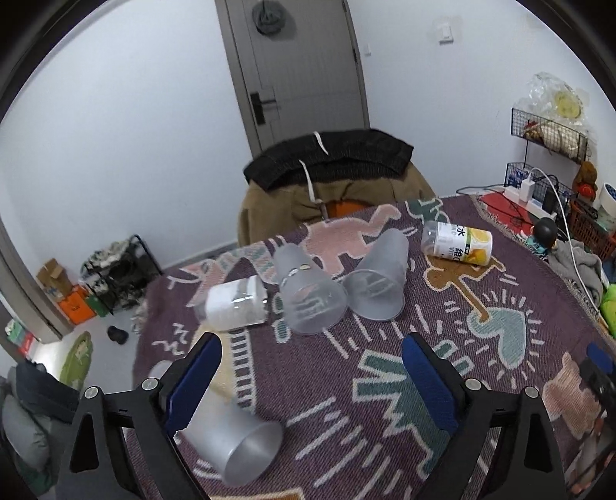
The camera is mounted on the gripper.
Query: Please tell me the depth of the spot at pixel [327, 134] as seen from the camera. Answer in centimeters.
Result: That's 62.4cm.
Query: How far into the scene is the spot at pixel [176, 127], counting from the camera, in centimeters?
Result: 114.3cm.
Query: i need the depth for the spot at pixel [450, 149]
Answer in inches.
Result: It's about 35.7in away.
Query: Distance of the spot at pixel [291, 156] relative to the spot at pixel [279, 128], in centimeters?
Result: Looks like 98.7cm.
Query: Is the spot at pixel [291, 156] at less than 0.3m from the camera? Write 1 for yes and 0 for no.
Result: 0
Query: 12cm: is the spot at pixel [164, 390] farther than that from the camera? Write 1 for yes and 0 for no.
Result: 0
